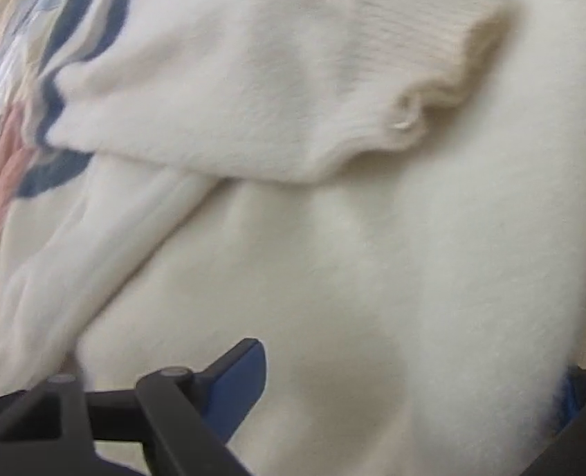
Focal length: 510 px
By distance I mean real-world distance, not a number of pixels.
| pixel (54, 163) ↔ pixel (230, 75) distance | 24.3 centimeters |
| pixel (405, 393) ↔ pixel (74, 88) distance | 34.0 centimeters |
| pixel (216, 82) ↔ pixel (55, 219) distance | 20.6 centimeters |
